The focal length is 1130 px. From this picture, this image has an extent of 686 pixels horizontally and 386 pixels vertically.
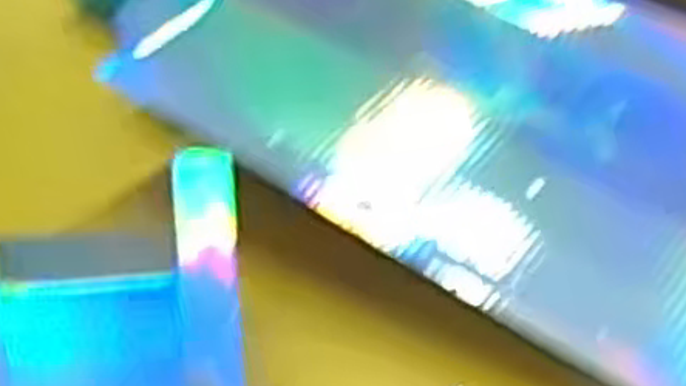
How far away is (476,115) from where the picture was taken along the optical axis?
0.499 metres

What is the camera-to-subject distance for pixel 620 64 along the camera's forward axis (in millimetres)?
495

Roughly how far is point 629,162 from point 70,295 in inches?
9.22

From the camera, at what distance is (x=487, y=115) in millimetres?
499

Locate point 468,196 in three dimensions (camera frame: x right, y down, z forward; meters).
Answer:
(0.055, 0.001, 0.487)

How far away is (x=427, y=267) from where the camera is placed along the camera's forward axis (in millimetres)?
476

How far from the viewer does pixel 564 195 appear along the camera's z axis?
0.484 meters

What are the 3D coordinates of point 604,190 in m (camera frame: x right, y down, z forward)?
(0.113, -0.002, 0.481)

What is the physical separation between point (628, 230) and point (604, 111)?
5.5cm

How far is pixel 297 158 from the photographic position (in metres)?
0.508

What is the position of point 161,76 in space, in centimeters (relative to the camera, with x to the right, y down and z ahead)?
(-7.7, -5.0, 52.0)

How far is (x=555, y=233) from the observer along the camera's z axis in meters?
0.479

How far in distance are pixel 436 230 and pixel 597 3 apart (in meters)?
0.130

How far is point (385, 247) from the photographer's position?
47.8cm

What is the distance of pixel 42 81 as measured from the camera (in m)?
0.645

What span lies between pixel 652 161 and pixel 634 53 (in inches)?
2.02
